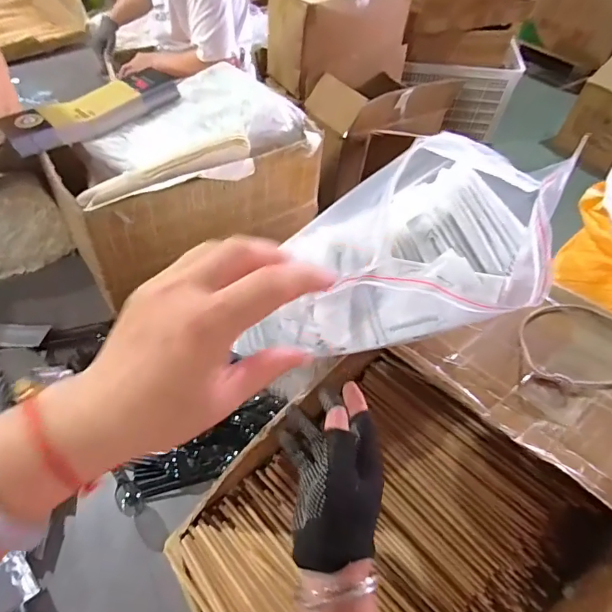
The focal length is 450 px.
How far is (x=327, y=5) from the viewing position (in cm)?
164.4

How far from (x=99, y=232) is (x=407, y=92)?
148.3 centimetres

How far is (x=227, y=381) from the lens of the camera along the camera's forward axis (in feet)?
0.694

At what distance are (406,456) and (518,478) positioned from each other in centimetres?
11.4

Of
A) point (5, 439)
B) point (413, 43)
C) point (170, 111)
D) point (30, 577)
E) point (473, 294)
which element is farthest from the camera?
point (413, 43)

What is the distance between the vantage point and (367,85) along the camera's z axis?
1.900m

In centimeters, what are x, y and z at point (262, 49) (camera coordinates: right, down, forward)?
(-20.6, -107.2, 195.6)

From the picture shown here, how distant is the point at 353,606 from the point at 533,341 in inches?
11.97

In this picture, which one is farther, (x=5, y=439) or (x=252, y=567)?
(x=252, y=567)

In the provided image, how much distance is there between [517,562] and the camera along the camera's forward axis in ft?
1.567

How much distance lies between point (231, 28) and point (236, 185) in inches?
26.44

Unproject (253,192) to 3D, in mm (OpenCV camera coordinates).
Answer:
(-89, -174, 704)

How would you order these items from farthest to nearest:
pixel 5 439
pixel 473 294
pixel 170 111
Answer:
pixel 170 111, pixel 473 294, pixel 5 439

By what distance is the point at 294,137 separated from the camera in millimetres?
735

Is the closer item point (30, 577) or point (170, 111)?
point (30, 577)

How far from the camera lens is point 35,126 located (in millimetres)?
640

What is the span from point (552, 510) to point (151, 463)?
455mm

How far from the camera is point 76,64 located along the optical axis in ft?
4.713

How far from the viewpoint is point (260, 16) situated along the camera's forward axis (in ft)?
6.360

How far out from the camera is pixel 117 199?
573 millimetres

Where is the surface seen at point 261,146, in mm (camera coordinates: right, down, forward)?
(-77, -246, 712)

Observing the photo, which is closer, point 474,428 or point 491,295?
point 491,295

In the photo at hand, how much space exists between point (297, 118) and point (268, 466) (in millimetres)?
559
